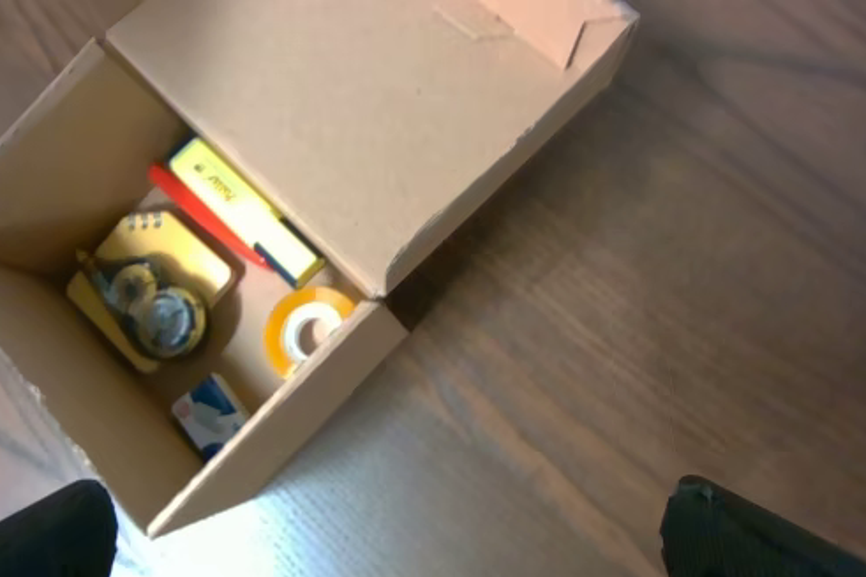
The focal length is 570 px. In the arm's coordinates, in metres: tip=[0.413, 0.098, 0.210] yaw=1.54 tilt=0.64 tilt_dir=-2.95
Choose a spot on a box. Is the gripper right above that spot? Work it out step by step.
Box: at (376, 104)
Spot straight below the gripper: (450, 457)
Error right in the image ≈ -0.024 m
Error up in the image ≈ 0.151 m
Image right, in the arm's axes = (cos(yaw), sin(yaw)) = (cos(1.54), sin(1.54)) = (0.031, 1.000)
Image up, in the arm's axes = (-sin(yaw), cos(yaw)) = (-1.000, 0.031)
Move = error right × image right + error up × image up = -0.024 × (0.031, 1.000) + 0.151 × (-1.000, 0.031) = (-0.152, -0.019) m
Goal = tip + move = (0.413, 0.098) + (-0.152, -0.019) = (0.261, 0.079) m
Length of the move = √((-0.152)² + (-0.019)²) = 0.153 m
Lined up (within 0.02 m)? 0.153 ≥ 0.02, so no
